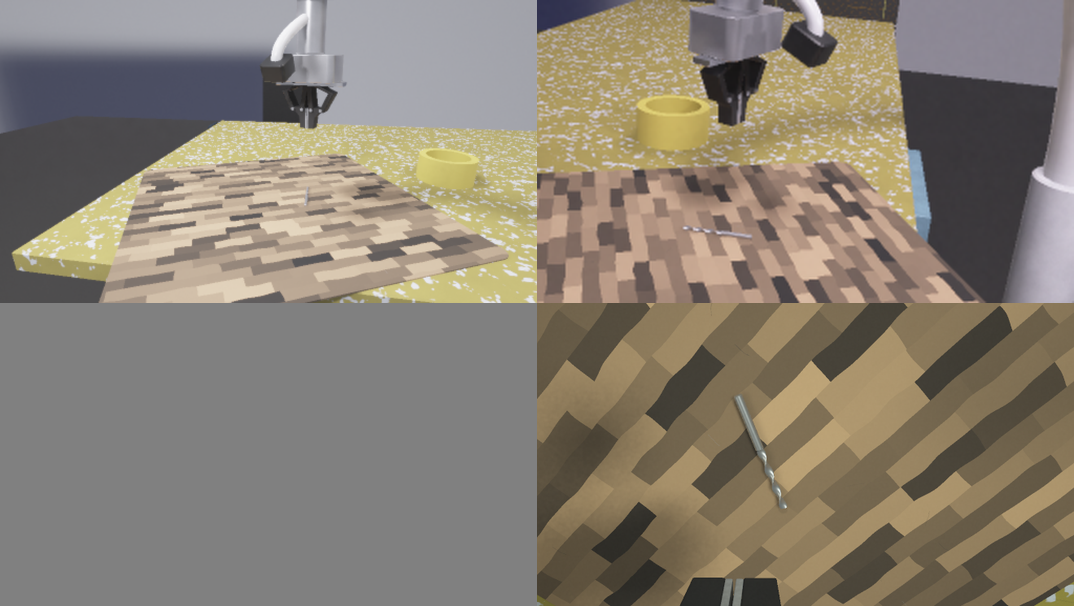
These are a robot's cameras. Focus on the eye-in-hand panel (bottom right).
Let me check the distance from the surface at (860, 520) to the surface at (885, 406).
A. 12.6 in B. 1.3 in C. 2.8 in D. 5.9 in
C
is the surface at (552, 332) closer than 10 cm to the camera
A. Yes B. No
B
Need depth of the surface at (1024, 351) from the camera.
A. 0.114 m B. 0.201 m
B
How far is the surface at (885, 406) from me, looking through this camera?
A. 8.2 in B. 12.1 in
A
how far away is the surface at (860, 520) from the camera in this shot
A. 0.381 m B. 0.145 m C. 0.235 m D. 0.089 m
C
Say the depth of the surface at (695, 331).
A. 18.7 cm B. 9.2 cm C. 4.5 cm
A
